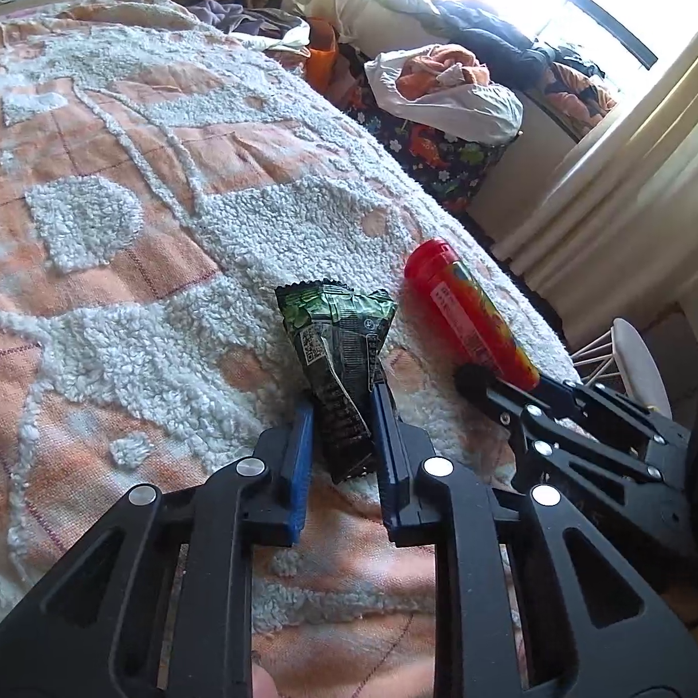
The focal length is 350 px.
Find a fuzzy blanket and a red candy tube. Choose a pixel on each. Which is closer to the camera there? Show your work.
Fuzzy blanket: at (105, 181), depth ~ 12.3 cm
Red candy tube: at (436, 272), depth ~ 16.8 cm
Comparison: 12.3 < 16.8
Answer: fuzzy blanket
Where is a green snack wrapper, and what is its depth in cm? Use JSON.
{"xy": [334, 326], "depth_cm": 12.1}
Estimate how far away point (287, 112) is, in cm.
22.2
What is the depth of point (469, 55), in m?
0.783
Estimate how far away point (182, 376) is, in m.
0.103
